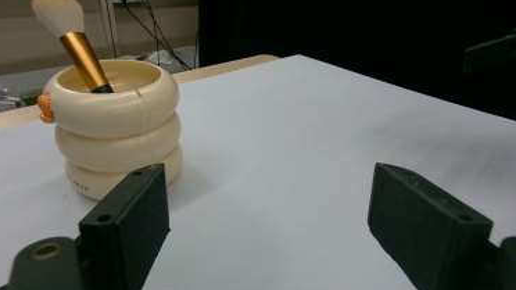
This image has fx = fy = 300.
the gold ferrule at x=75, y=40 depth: 9.4 in.
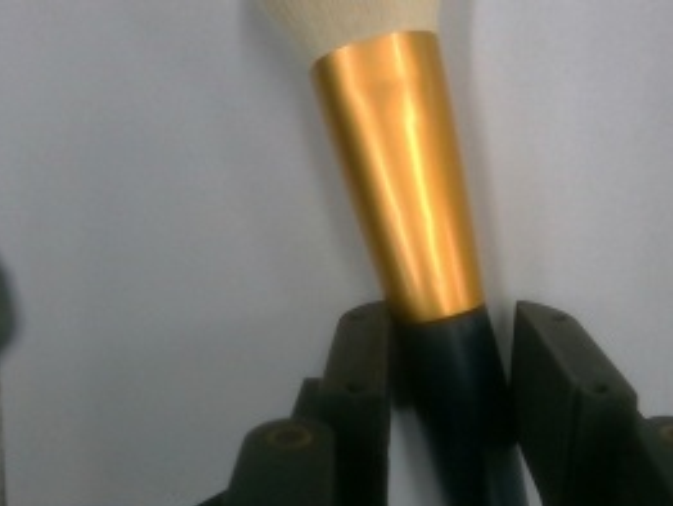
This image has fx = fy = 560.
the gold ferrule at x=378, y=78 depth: 3.3 in.
